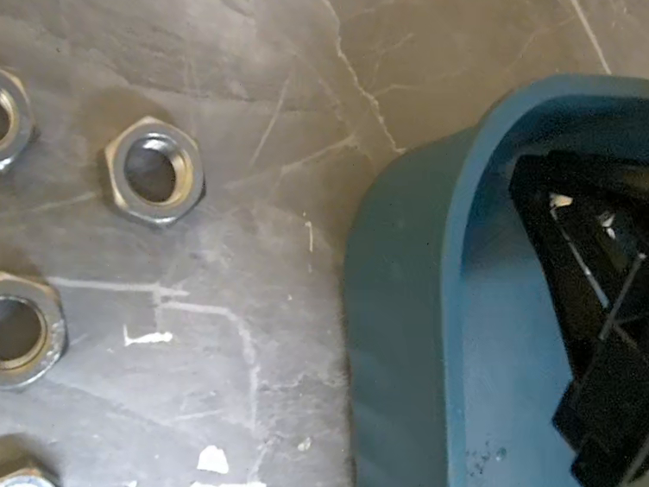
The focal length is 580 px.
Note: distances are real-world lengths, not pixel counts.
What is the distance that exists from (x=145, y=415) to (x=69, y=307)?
0.03 metres

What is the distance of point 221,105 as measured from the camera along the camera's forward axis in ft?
0.56

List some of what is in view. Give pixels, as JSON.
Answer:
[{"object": "storage box", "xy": [408, 414]}]

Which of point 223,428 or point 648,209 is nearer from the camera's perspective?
point 648,209

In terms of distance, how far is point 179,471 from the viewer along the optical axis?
6.37 inches

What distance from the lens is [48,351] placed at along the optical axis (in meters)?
0.14

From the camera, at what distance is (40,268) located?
0.15 m

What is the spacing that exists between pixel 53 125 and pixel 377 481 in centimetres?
12.7

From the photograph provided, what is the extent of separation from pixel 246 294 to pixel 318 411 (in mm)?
44

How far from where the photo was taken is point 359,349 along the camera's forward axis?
178 millimetres

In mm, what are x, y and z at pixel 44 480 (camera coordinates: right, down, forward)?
(-67, 53, 137)

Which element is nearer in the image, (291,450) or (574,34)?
(291,450)

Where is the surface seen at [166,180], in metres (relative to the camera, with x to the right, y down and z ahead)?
(-0.043, -0.015, 0.162)

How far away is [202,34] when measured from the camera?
6.62 inches

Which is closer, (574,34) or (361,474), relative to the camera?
(361,474)

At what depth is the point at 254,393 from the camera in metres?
0.17

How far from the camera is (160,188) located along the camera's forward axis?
16.2 cm

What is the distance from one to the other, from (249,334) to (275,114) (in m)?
0.06
